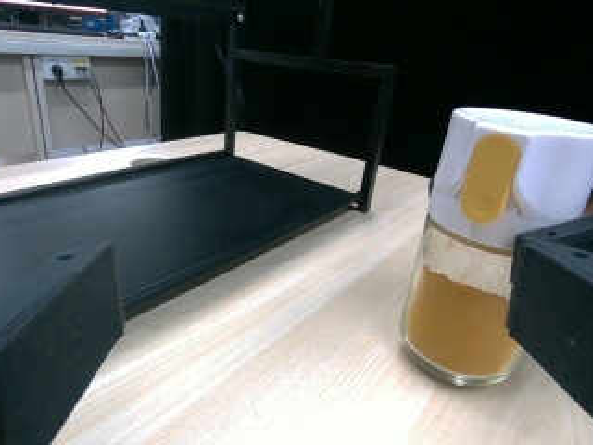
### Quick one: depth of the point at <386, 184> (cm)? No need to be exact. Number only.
50

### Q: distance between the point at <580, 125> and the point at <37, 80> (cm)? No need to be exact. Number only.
170

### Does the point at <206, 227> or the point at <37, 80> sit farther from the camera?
point at <37, 80>

